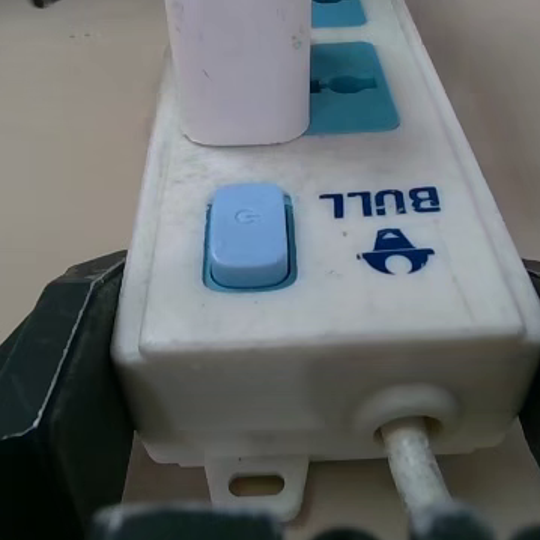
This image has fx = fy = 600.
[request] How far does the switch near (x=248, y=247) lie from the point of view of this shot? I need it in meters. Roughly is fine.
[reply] It's about 0.08 meters away.
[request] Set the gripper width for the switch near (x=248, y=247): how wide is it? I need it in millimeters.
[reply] Somewhere near 11 millimeters.
